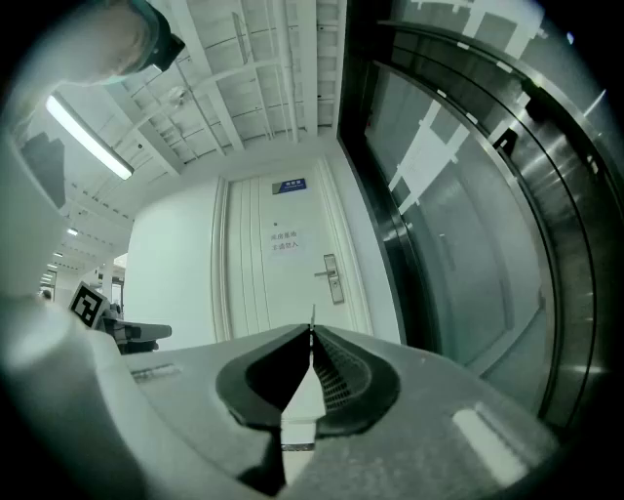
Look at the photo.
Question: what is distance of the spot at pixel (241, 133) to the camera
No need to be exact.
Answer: Around 130 cm.

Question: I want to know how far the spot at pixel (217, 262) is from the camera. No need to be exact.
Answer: Around 100 cm.

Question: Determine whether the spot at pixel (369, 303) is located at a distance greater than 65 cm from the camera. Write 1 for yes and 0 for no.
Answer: 1

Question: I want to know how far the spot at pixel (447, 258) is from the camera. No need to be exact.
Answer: Around 55 cm.

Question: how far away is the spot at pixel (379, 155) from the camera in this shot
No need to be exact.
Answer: Around 93 cm.

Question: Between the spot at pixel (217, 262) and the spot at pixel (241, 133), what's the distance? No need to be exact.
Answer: Around 142 cm.

